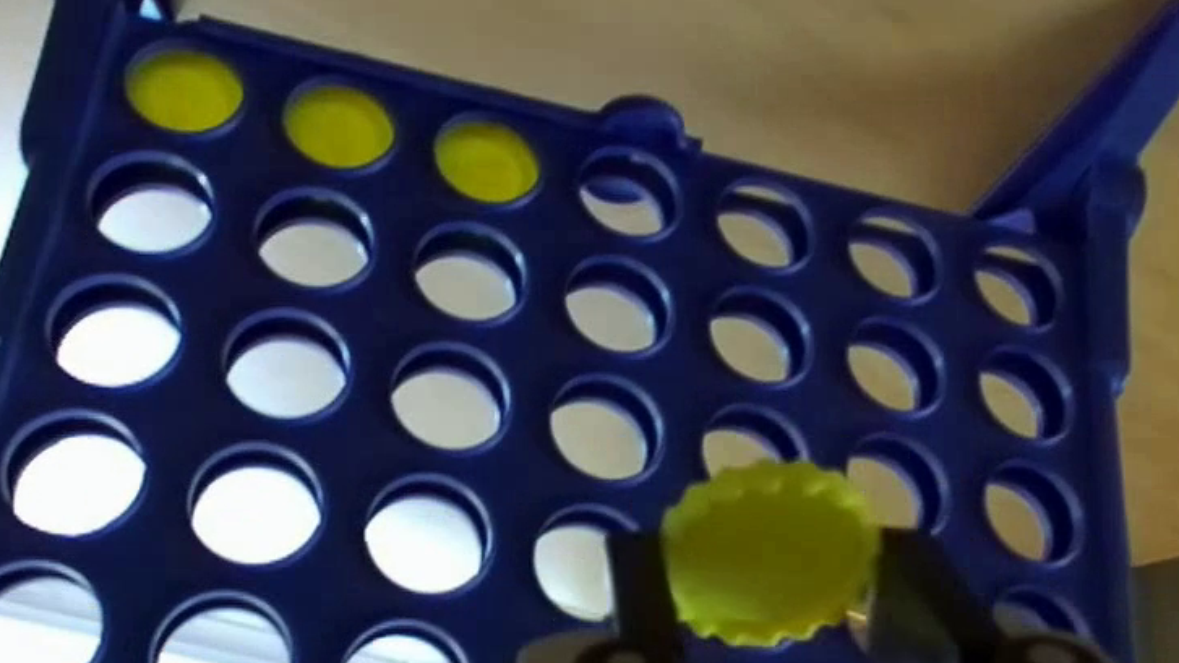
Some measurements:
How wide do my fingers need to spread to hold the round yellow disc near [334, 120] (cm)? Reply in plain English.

Width-wise, the round yellow disc near [334, 120] comes in at 2.5 centimeters.

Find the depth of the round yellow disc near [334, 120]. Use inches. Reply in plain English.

The camera is separated from the round yellow disc near [334, 120] by 10.9 inches.

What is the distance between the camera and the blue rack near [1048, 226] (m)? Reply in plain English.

The camera sees the blue rack near [1048, 226] at a depth of 0.332 meters.

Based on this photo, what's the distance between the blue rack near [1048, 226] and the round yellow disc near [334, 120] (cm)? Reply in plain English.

The blue rack near [1048, 226] and the round yellow disc near [334, 120] are 19.7 centimeters apart.

